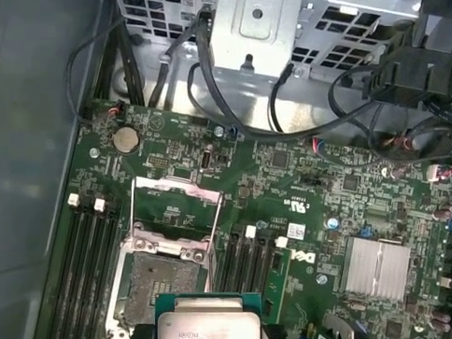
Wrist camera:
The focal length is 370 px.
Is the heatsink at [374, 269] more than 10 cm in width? No.
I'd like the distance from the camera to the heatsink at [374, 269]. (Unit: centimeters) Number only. 27.5
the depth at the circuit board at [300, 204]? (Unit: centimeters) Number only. 29.1
